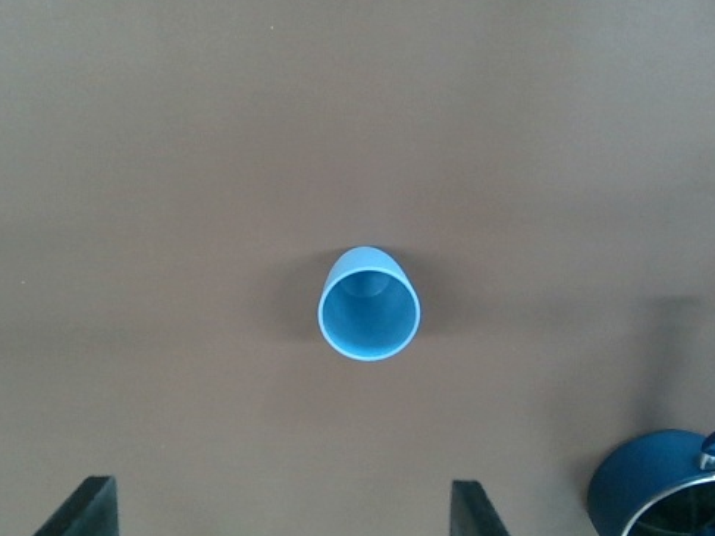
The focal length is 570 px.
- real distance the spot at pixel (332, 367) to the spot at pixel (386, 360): 55 mm
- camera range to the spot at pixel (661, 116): 502 mm
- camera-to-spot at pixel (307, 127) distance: 496 mm
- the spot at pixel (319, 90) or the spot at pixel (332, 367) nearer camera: the spot at pixel (319, 90)
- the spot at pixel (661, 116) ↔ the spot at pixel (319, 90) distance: 294 mm
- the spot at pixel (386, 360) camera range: 565 mm
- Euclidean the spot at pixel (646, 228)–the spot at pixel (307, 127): 321 mm
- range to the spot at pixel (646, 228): 532 mm
